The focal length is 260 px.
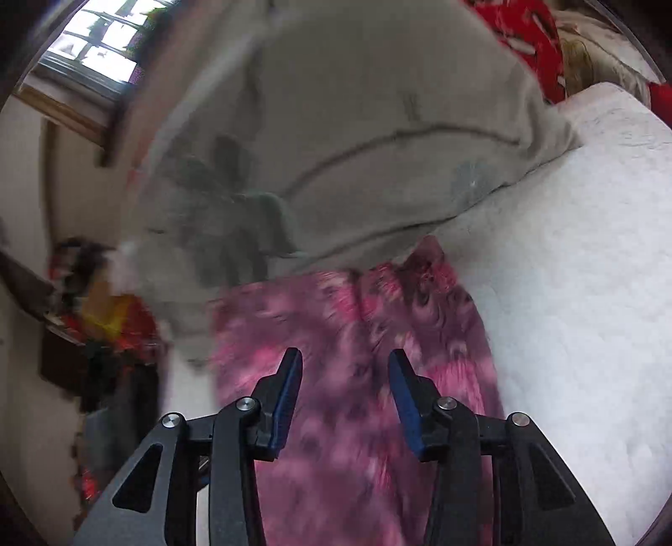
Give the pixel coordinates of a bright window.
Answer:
(93, 55)

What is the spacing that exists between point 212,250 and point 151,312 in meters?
0.293

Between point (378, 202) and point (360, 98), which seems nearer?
point (360, 98)

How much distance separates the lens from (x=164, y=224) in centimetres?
26.6

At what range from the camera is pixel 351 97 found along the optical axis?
0.464 feet

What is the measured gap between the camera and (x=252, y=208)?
220 millimetres

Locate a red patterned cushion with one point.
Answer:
(525, 34)

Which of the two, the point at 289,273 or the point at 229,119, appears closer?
the point at 229,119

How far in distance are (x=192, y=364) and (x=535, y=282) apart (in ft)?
1.788

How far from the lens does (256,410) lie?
0.074 metres

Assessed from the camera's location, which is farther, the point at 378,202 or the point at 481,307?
the point at 378,202

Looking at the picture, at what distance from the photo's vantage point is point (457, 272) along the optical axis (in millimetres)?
183

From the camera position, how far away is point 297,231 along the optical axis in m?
0.224

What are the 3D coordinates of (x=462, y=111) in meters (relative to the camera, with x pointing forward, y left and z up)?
(0.135, -0.086, 0.122)

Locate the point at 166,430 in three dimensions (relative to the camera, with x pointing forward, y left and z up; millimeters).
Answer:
(58, 54, -45)

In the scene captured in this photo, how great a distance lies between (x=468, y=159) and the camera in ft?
0.524

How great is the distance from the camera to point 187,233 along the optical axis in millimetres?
262

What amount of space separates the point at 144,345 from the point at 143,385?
24.8 centimetres

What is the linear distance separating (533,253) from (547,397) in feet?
0.323
